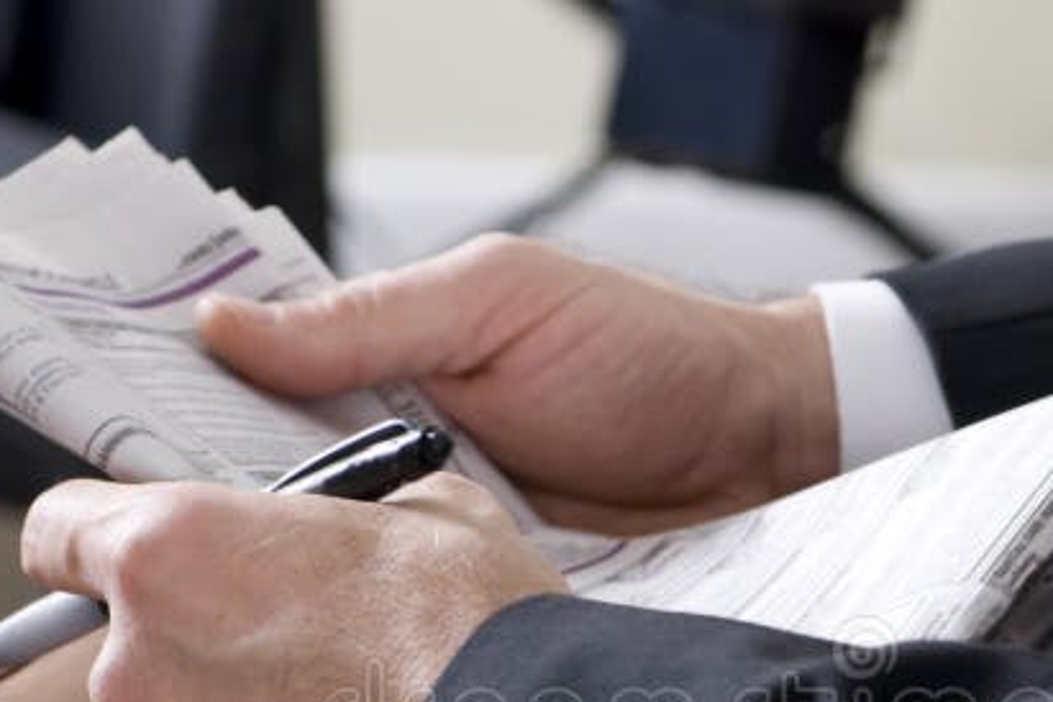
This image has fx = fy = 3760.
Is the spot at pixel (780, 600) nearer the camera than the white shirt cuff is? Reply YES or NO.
YES
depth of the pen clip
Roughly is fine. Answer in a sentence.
From where the picture was taken, the pen clip is about 0.95m away.
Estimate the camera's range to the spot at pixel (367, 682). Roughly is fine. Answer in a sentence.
Measured from the camera, the spot at pixel (367, 682) is 0.86m away.
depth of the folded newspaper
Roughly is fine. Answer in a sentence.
From the viewpoint of this photo, the folded newspaper is 0.97m away.
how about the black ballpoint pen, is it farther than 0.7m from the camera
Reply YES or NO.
YES
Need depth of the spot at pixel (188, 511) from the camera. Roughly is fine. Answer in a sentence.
The spot at pixel (188, 511) has a depth from the camera of 0.87m.
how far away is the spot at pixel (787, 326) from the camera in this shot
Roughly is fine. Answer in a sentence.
The camera is separated from the spot at pixel (787, 326) by 1.13m.
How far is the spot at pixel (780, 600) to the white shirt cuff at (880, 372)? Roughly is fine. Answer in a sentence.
A straight line from the spot at pixel (780, 600) to the white shirt cuff at (880, 372) would be 0.17m long.
